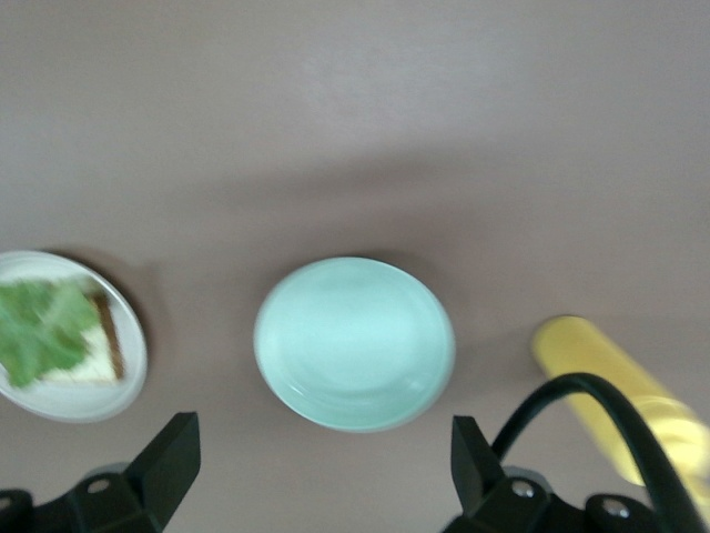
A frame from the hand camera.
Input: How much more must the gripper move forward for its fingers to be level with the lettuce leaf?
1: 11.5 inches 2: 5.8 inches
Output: 1
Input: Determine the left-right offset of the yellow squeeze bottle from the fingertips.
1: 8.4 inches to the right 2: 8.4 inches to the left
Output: 1
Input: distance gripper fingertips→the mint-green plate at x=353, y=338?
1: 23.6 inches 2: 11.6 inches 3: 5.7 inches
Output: 2
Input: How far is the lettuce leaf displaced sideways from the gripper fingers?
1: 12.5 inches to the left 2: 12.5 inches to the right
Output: 1
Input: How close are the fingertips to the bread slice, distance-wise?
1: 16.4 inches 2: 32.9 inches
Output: 1
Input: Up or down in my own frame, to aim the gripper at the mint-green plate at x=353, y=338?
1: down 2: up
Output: 1
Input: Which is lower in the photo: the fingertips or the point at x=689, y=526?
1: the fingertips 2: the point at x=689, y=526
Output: 2
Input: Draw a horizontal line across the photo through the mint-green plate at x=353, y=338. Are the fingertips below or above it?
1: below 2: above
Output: 1
